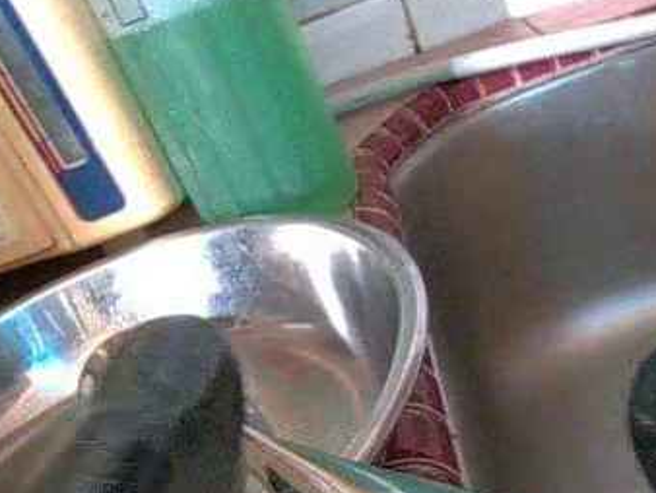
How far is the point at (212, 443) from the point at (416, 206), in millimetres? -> ~258 mm
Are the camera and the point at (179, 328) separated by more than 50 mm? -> Yes
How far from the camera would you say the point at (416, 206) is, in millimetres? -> ~336 mm
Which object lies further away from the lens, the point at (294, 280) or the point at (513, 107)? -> The point at (513, 107)
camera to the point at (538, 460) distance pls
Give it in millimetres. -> ~334 mm
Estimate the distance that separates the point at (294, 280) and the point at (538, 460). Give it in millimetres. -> ~187 mm
